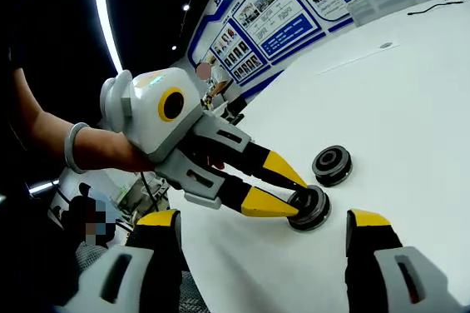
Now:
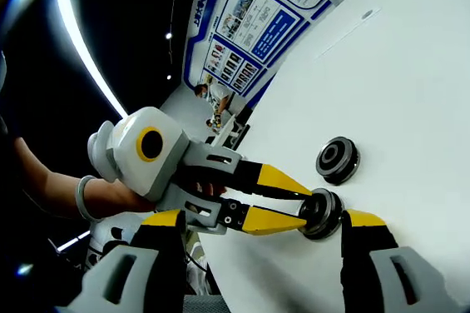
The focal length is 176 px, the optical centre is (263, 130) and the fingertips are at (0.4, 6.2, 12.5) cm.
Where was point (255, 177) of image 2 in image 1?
[262, 161]
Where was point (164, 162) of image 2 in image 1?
[177, 126]
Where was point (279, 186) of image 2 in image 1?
[282, 174]
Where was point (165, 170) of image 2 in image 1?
[176, 134]
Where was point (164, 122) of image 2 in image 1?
[188, 87]
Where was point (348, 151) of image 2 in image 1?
[345, 160]
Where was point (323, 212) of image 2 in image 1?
[313, 207]
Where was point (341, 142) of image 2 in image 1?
[340, 151]
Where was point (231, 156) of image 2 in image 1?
[242, 136]
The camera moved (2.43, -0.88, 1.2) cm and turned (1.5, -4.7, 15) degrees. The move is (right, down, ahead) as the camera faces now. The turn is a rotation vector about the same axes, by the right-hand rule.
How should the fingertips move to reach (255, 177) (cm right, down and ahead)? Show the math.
Same point in image 1: (262, 161)
Lens distortion: small
Corrected for the turn = (262, 161) rotated by (-1.5, 4.7, -15) degrees = (285, 163)
Disparity in x = 285 - 255 = 30 px
Pixels from centre = 285 - 263 = 22 px
Depth = (focal length * move right - pixels from centre * move ahead) / disparity = (176 * 2.43 - 22 * 1.2) / 30 = (427.68 - 26.4) / 30 = 401.28 / 30 = 13.4 cm
Right of the camera = (x - centre x) * depth / focal length = (255 - 263) * 13.4 / 176 = -0.6 cm
Down from the camera = (y - centre y) * depth / focal length = (177 - 130) * 13.4 / 176 = 3.6 cm
Offset = (right, down, depth) - fingertips = (-0.6, 3.6, 13.4) - (0.4, 6.2, 12.5) = (-1.0, -2.6, 0.9) cm
Between the fingers? no
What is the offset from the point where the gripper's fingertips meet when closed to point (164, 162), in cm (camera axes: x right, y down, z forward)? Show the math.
Same point in image 1: (177, 126)
Lens distortion: too large to triangulate
Depth ~ 13.2 cm
Right of the camera ~ -8.5 cm
Down from the camera ~ 2.8 cm
Offset = (right, down, depth) - fingertips = (-8.5, 2.8, 13.2) - (0.4, 6.2, 12.5) = (-8.9, -3.4, 0.7) cm
Between the fingers? no
